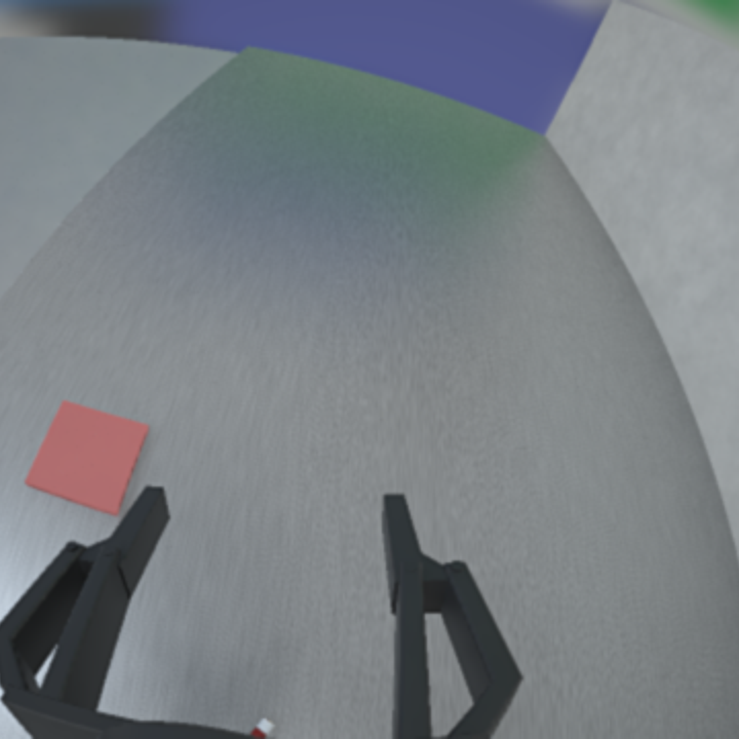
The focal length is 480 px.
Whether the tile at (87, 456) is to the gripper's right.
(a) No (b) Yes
a
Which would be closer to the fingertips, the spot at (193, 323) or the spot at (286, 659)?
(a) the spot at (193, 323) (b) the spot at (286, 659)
b
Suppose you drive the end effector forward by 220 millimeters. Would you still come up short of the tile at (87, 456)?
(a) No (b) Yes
a
